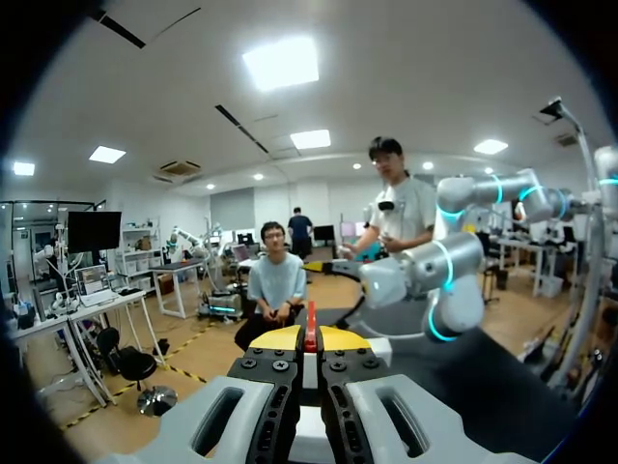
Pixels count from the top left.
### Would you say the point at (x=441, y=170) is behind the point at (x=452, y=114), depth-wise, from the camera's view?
Yes.

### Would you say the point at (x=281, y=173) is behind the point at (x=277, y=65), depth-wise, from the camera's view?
Yes.

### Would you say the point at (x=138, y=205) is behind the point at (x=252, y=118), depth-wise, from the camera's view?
Yes.

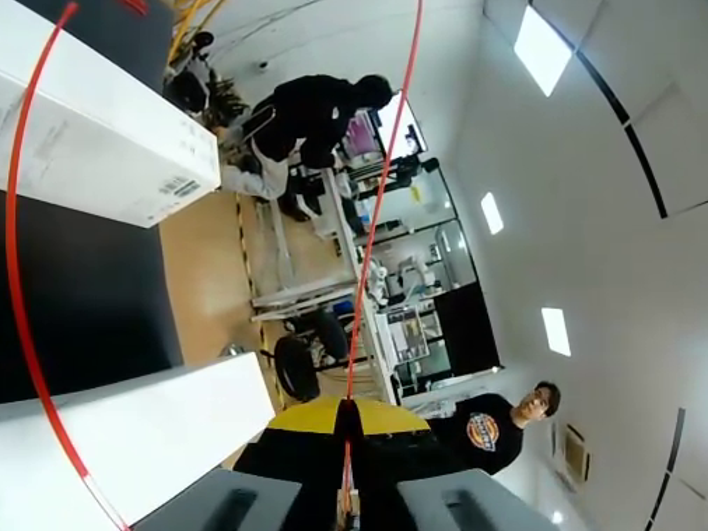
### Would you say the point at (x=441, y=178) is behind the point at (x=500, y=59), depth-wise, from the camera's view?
Yes.

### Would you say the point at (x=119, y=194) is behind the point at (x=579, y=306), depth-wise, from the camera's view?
No.

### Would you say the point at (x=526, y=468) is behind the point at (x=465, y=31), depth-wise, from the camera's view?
Yes.

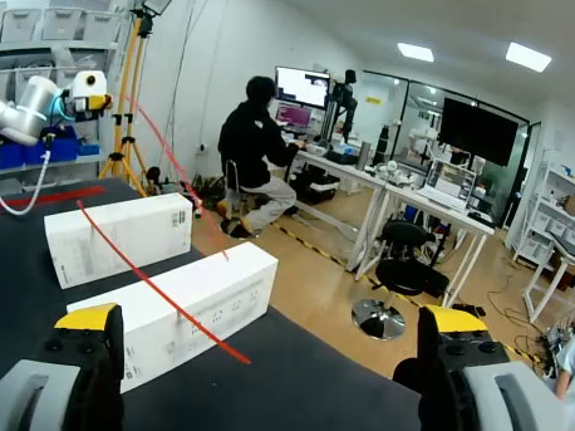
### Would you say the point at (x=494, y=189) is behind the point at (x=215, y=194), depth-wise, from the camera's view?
Yes.

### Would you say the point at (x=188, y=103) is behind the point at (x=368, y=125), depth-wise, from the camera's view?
No.

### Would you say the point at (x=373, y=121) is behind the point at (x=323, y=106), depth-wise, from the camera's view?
Yes.

